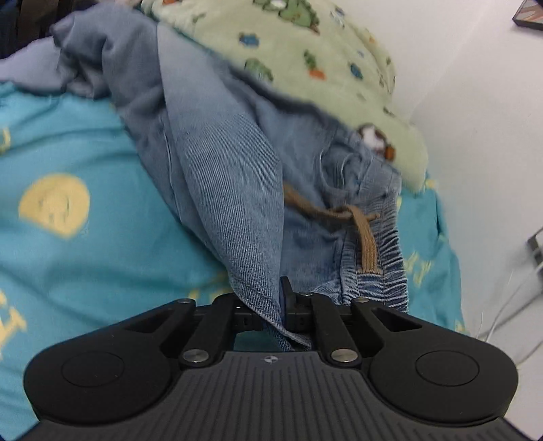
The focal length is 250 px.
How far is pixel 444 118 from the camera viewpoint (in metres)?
0.646

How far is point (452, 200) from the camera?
1.750 ft

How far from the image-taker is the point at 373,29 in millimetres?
781

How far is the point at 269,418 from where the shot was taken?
0.126ft

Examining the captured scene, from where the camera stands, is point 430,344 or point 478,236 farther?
point 478,236

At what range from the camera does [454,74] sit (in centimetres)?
60.1

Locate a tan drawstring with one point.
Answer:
[363,234]

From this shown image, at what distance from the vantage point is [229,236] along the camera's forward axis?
107 millimetres

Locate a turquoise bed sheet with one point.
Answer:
[68,258]

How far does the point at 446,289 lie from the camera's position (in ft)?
0.940

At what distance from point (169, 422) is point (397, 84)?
1.238 meters

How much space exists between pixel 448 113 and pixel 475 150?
235 millimetres

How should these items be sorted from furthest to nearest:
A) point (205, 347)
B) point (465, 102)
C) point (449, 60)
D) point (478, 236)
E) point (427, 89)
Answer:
point (427, 89) > point (449, 60) > point (465, 102) > point (478, 236) > point (205, 347)

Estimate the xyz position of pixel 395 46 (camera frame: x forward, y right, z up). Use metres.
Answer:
(0.804, 0.531, 0.755)

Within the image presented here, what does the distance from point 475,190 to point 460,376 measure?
60.3cm

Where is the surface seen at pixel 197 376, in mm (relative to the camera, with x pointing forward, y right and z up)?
(49, -18, -36)

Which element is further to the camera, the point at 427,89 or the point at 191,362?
the point at 427,89

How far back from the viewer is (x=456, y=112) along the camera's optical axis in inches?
22.82

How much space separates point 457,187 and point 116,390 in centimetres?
71.5
